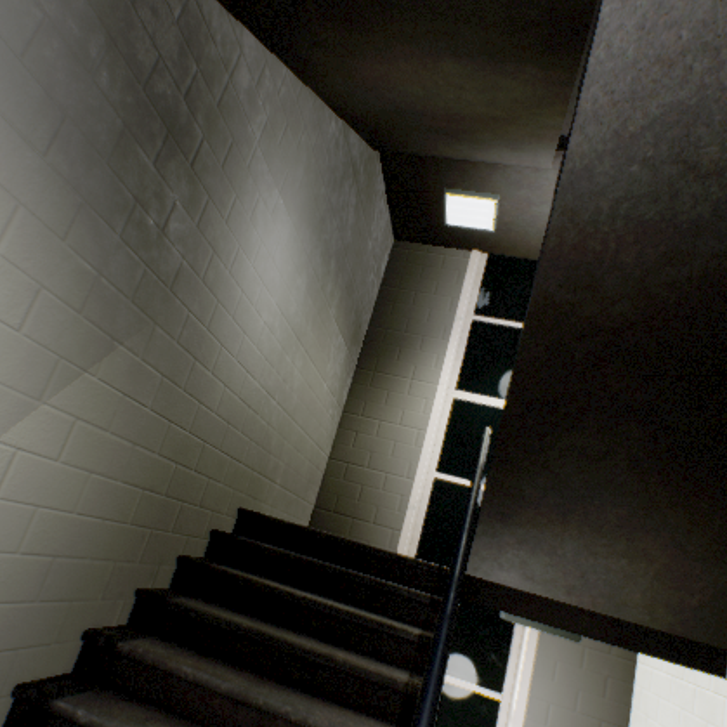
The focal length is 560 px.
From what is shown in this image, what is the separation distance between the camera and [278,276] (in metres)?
3.53

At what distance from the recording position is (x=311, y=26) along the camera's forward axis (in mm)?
2506

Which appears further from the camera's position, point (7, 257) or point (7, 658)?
point (7, 658)

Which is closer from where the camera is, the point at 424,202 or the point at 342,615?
the point at 342,615

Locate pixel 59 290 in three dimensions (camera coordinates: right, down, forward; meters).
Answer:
(-1.02, -0.24, 1.84)

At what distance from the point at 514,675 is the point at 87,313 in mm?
4591

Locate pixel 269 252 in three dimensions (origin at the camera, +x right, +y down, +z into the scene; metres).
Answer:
(-0.56, -0.66, 3.34)

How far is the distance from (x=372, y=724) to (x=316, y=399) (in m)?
2.88

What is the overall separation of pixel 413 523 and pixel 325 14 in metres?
4.20

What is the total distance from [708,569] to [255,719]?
212 centimetres

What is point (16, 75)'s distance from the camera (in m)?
1.56

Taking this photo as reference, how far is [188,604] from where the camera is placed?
258 cm

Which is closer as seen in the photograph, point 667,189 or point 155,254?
point 667,189

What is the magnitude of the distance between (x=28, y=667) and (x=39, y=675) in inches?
3.7

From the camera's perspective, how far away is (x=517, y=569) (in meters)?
3.04

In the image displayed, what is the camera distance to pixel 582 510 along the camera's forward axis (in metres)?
2.61

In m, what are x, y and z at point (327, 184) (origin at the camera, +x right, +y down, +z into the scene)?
(-0.27, -1.28, 4.04)

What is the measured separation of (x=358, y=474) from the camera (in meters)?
5.44

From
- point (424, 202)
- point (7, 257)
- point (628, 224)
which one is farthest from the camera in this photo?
point (424, 202)

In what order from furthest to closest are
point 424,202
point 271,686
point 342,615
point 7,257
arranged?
point 424,202, point 342,615, point 271,686, point 7,257

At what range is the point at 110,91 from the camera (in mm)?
1903

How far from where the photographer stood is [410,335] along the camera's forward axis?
5.92 metres

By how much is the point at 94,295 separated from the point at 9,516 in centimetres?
81
